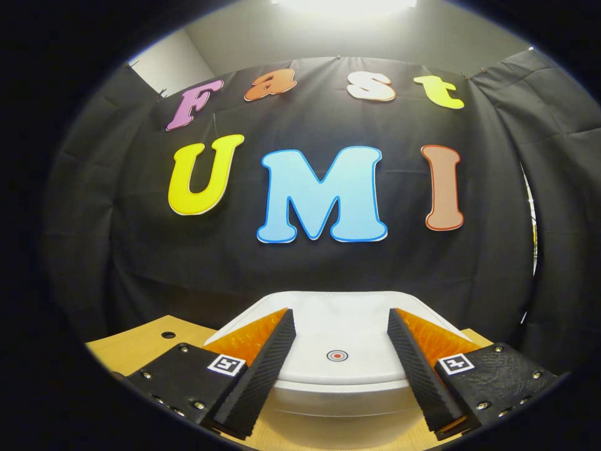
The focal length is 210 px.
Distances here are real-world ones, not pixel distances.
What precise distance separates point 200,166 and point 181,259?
346 mm

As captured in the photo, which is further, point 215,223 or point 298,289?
point 215,223

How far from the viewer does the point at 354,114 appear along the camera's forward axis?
1.711 ft

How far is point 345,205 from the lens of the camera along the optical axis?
1.591ft

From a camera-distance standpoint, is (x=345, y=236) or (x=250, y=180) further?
(x=250, y=180)

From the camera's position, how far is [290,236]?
1.671 ft

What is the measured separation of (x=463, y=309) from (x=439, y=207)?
0.395 m

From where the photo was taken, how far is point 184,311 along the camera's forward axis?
1.852 feet

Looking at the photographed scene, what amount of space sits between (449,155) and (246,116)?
0.699 meters

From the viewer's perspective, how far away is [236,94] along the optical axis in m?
0.629

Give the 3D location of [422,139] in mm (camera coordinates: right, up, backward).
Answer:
(359, 309, -474)

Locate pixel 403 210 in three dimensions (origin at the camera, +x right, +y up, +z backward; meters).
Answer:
(0.269, 0.048, -0.470)

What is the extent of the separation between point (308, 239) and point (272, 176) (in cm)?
21.8

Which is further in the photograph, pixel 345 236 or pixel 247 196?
pixel 247 196

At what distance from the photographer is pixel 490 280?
38.6cm

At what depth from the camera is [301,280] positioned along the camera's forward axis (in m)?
0.501

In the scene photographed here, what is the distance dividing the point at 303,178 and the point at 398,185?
25.7 cm

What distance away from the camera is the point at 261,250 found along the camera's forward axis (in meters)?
0.525

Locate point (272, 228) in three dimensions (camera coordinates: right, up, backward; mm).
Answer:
(-76, -8, -521)

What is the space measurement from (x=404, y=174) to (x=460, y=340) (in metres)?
0.511

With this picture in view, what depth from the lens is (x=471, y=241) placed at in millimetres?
435
